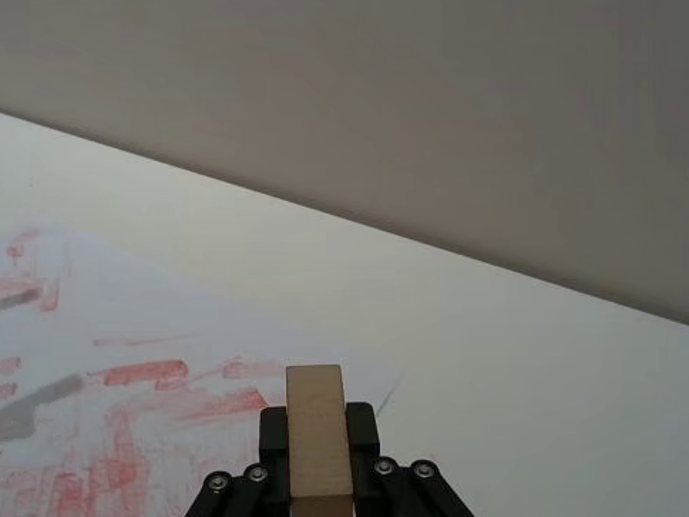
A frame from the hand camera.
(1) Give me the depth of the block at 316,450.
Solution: ~15.0 cm
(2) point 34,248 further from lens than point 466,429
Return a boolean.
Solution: true
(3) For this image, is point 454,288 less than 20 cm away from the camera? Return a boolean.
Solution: false
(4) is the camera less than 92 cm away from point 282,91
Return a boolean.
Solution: true
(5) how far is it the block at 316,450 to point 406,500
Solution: ~2.8 cm
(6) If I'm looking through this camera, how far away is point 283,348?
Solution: ~29.9 cm
